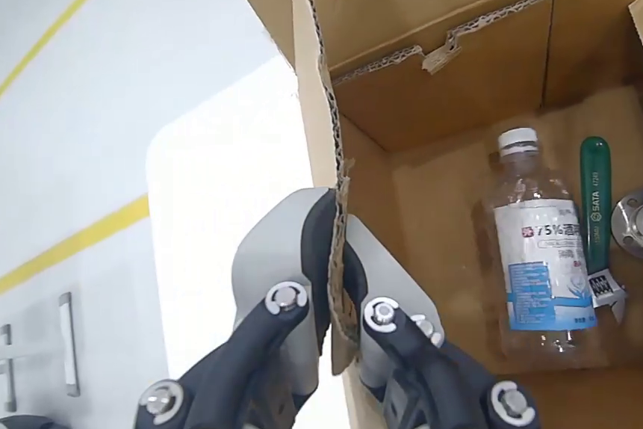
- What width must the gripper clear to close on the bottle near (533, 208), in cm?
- 5.7 cm.
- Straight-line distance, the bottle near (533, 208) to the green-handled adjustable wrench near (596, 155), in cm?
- 8.2 cm.
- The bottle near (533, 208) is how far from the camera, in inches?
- 10.3 in.
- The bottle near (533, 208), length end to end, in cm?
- 20.0 cm.
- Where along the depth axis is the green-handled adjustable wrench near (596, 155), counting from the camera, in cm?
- 28.5 cm.
